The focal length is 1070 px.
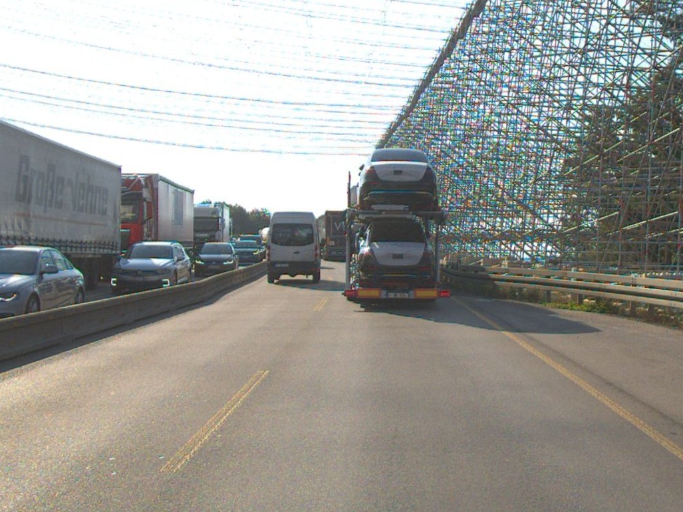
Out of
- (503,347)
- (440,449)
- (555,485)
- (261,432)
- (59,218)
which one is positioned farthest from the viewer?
(59,218)

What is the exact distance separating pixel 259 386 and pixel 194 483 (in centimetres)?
471

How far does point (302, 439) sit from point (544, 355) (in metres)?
7.13

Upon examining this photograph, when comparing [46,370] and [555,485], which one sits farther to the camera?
[46,370]

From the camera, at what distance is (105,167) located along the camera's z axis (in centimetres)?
3537

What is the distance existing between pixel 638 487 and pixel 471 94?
195 feet

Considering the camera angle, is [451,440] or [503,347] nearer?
[451,440]

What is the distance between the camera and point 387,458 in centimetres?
777

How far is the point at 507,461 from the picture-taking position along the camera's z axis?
7668mm

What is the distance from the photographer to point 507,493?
662 centimetres

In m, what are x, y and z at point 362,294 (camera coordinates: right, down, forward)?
(0.49, 0.87, 25.25)

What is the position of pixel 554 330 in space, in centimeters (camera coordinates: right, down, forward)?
(384, 129, 1922)

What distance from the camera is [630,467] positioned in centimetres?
741

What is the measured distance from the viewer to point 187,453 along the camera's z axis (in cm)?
801

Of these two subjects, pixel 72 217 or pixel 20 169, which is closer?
pixel 20 169

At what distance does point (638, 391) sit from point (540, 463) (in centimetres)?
399

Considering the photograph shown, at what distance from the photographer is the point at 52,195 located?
96.3 feet

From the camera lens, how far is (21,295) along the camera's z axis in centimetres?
1764

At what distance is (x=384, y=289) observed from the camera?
25.7 metres

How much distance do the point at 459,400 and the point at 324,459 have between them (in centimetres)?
320

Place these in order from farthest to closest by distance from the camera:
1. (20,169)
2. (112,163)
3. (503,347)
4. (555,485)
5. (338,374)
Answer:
(112,163) → (20,169) → (503,347) → (338,374) → (555,485)

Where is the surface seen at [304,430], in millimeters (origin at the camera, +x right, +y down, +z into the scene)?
(-303, 1380, 8984)

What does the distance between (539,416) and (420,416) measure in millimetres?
1075
